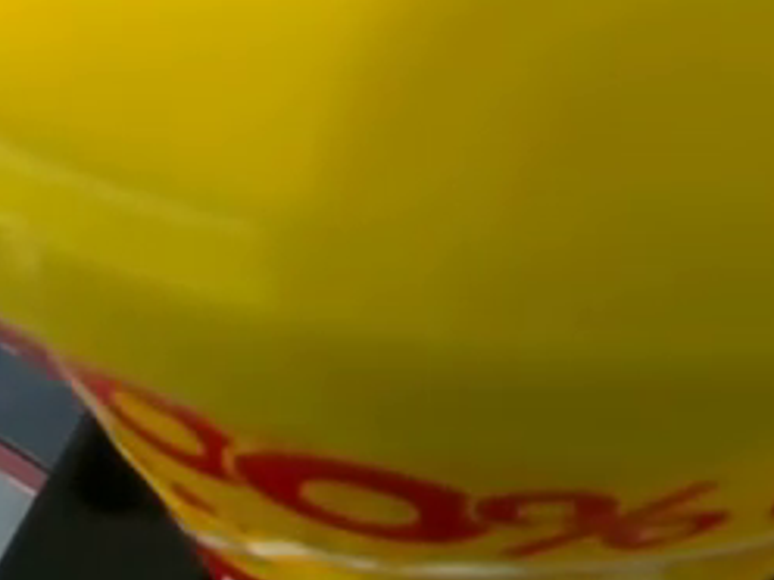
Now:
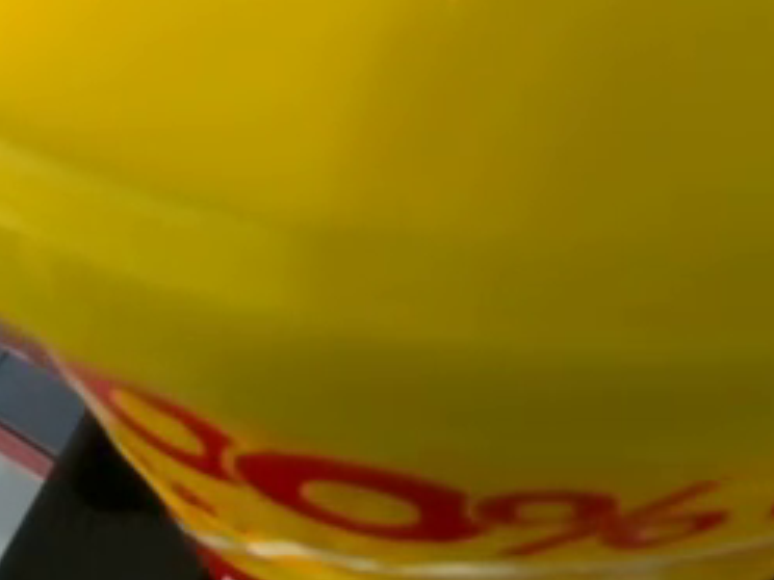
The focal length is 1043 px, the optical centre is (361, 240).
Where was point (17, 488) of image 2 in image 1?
[1, 496]
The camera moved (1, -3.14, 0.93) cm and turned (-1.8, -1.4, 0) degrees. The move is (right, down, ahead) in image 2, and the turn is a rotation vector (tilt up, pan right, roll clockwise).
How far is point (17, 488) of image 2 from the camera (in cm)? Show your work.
Match in image 1: (1, 496)
Lens distortion: small
Corrected for the turn = (1, 496) rotated by (1.8, 1.4, 0) degrees = (32, 460)
Shift in y = 460 - 488 = -28 px
Pixels from centre = 460 - 240 = 220 px
Depth = (focal length × move down - pixels from centre × move ahead) / shift = (1043 × (-3.14) - 220 × 0.93) / (-28) = (-3275.02 - 204.6) / (-28) = -3479.62 / (-28) = 124.3 cm
